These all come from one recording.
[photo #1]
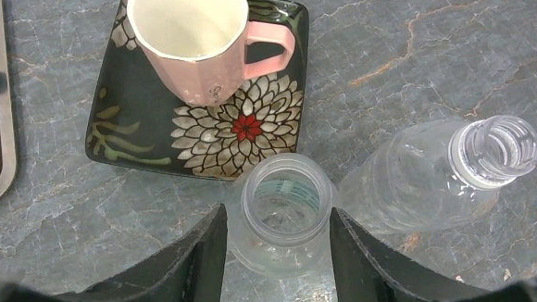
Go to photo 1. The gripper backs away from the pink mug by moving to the right.
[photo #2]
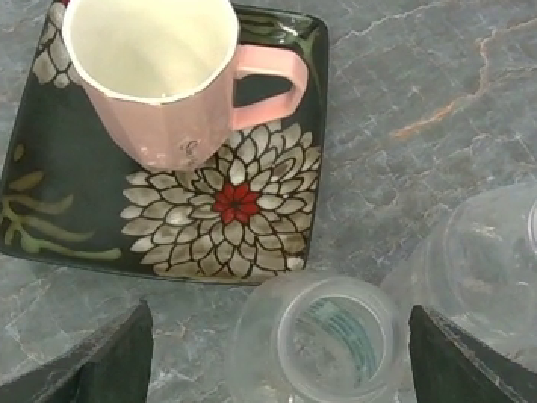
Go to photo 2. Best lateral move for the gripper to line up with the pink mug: left.
